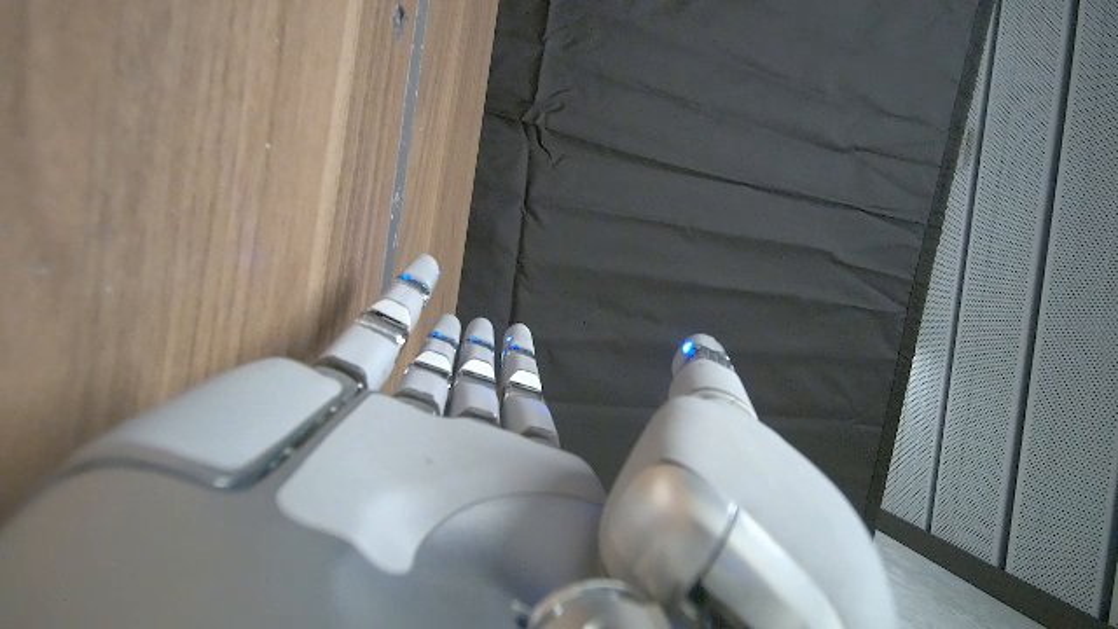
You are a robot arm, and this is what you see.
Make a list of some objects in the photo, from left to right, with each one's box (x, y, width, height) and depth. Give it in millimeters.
1. brown wooden panel: [0, 0, 414, 515]; 99 mm
2. brown wooden panel: [397, 0, 101, 335]; 334 mm
3. black fabric sheet: [459, 0, 530, 519]; 680 mm
4. perforated metal panel: [882, 31, 110, 498]; 1389 mm

